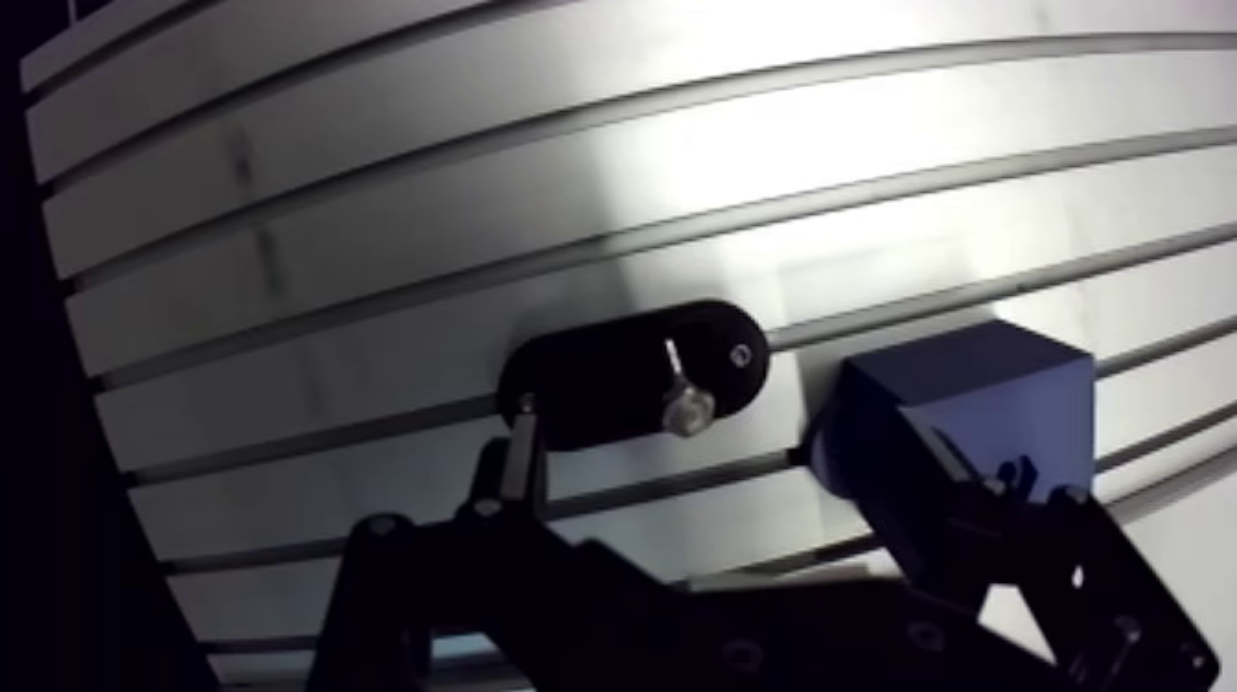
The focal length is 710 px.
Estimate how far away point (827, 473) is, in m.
0.268
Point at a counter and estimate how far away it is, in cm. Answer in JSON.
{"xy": [369, 240], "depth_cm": 26.3}
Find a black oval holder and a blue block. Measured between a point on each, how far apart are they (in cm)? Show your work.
Black oval holder: at (589, 391), depth: about 26.1 cm
Blue block: at (967, 415), depth: about 20.2 cm
Difference across the image: about 12.0 cm
Depth difference = 26.1 - 20.2 = 5.9 cm
Total distance = sqrt(difference across the image^2 + depth difference^2) = sqrt(12.0^2 + 5.9^2) = 13.4 cm
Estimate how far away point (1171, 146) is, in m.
0.247
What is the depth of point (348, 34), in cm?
24.5
